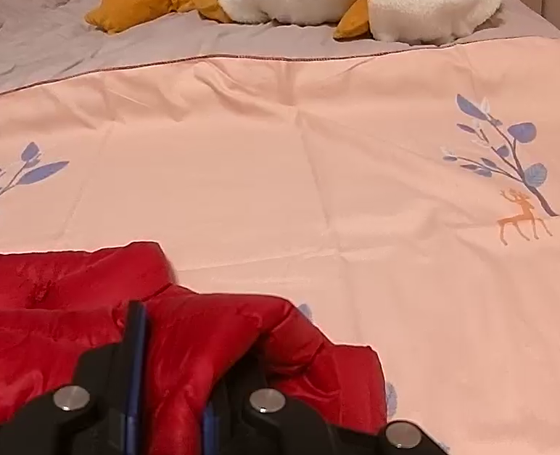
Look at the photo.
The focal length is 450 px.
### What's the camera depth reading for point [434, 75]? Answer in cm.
About 54.0 cm

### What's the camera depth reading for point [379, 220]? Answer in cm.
About 38.0 cm

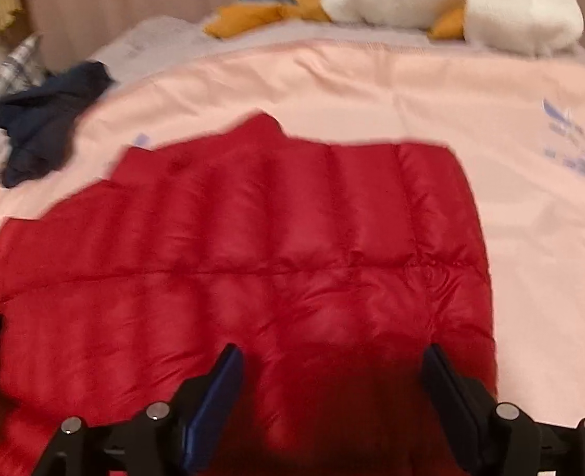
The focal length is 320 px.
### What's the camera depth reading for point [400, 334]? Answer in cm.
About 11.6 cm

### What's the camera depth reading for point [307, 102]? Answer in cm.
About 37.7 cm

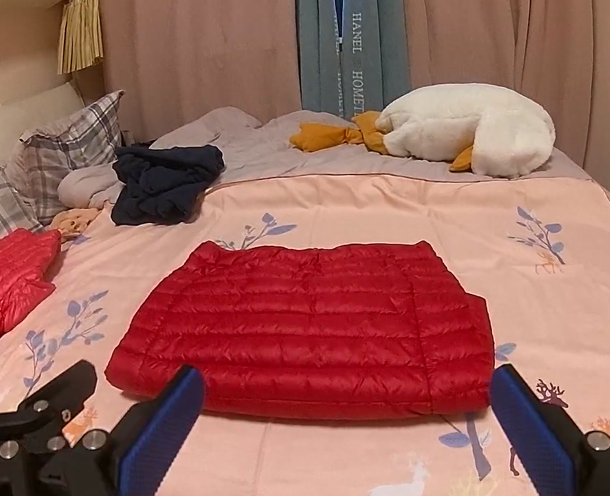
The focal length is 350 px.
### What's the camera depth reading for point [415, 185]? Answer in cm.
About 75.0 cm

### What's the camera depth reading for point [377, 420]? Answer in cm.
About 32.5 cm

